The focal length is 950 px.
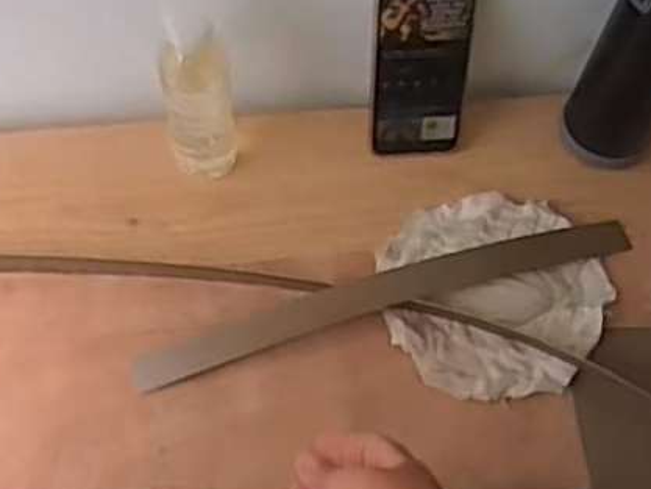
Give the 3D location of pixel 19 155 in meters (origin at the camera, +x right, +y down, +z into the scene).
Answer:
(-0.270, -0.078, 0.834)

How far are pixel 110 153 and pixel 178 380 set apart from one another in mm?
239

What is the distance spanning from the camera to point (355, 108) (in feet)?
2.951

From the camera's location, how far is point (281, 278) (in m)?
0.766

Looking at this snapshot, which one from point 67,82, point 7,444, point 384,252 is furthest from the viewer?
point 67,82

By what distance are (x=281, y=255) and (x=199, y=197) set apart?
95 mm

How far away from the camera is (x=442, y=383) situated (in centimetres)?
73.5

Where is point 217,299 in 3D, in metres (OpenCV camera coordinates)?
(-0.086, 0.043, 0.754)

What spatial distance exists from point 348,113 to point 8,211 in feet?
1.051

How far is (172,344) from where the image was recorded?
2.417 feet

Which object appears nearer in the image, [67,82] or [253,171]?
[253,171]

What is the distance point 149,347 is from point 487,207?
1.006 ft

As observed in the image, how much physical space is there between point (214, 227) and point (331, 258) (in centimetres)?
10.4

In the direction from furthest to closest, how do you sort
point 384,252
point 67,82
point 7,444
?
1. point 67,82
2. point 384,252
3. point 7,444

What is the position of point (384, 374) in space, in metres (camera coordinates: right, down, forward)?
(0.046, 0.100, 0.737)

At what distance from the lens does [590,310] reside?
761 millimetres

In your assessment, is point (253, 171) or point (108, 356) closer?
point (108, 356)

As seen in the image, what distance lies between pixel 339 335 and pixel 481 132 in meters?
0.238

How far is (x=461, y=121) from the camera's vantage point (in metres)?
0.841

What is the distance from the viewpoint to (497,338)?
0.753 meters

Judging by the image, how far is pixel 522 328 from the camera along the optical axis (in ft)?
2.461

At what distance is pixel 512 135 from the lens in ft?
2.796

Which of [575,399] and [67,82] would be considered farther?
[67,82]
